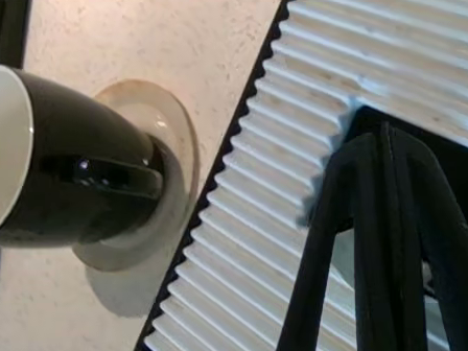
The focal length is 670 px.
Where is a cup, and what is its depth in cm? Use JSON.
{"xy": [46, 179], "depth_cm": 31.6}
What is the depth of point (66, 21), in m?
0.475
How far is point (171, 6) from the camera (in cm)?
41.8
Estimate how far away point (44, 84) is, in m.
0.333
